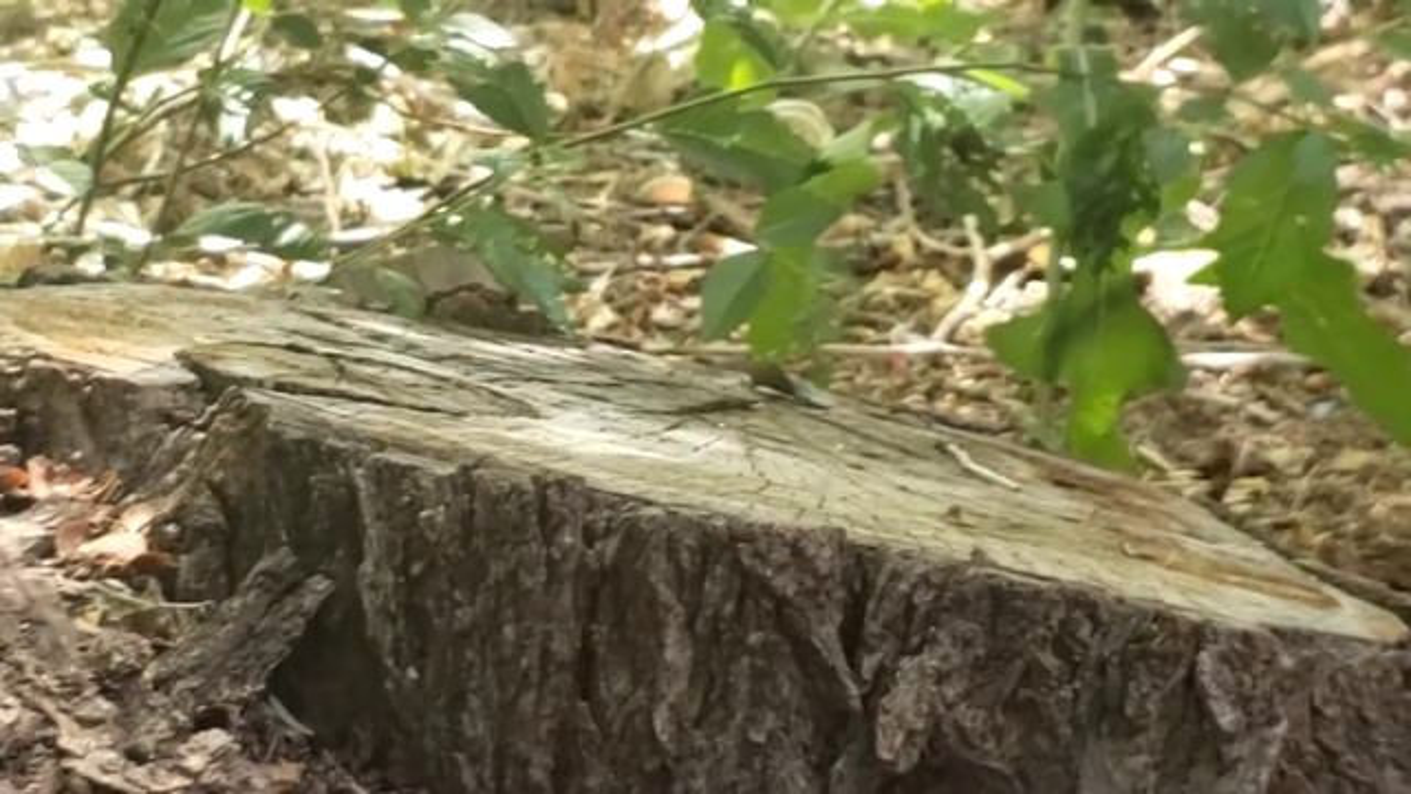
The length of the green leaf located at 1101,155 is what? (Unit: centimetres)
Approx. 8.0 cm
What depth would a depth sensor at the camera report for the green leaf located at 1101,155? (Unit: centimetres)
Approx. 117.0 cm
